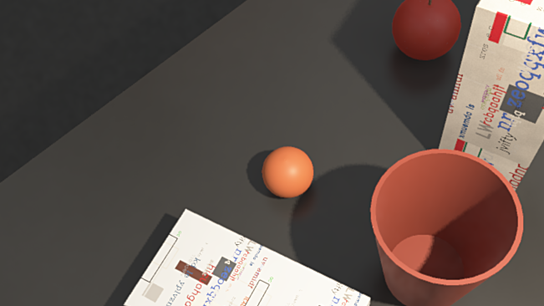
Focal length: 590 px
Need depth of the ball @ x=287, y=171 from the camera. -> About 47.0 cm
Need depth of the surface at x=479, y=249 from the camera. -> About 41.9 cm
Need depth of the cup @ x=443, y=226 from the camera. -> About 45.0 cm
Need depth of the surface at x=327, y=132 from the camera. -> About 53.1 cm
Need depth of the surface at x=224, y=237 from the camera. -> About 45.1 cm
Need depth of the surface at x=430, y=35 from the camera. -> About 51.5 cm
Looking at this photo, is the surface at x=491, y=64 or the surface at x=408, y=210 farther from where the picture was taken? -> The surface at x=408, y=210
